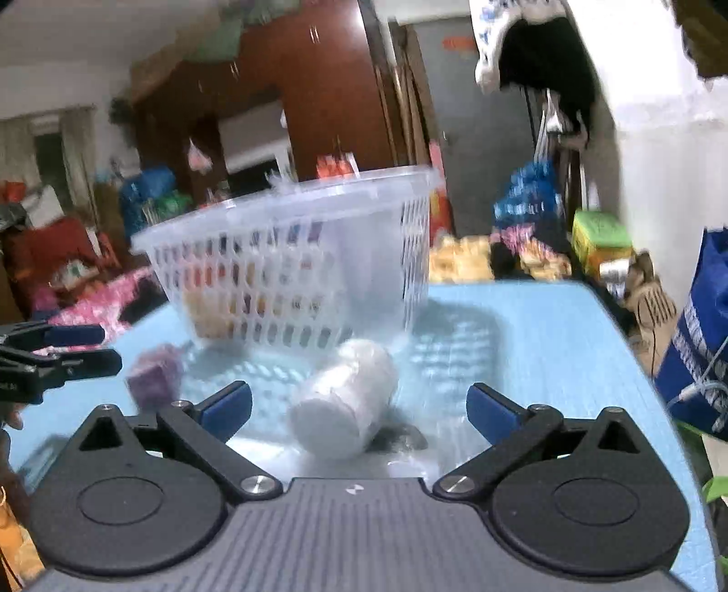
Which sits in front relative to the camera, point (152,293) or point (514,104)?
Point (152,293)
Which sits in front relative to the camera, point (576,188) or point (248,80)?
Point (576,188)
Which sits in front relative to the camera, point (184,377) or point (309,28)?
Point (184,377)
